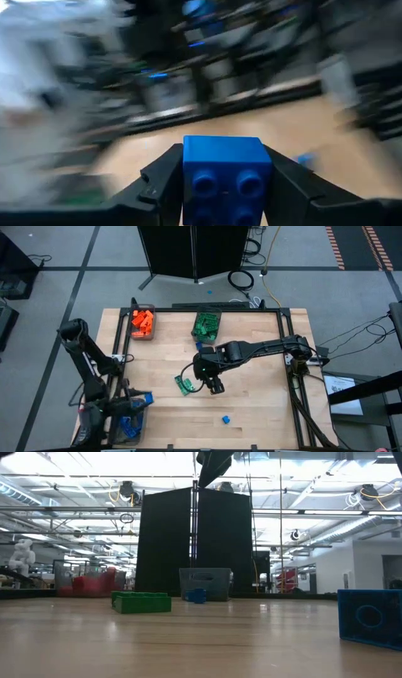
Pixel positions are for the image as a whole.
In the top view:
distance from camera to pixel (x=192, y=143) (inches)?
3.7 in
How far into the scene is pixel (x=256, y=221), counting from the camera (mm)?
88 mm
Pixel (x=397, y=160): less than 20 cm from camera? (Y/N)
N
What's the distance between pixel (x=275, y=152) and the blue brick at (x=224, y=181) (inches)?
1.0 in
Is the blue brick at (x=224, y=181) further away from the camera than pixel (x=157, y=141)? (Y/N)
N
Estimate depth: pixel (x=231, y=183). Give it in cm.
8.3 cm
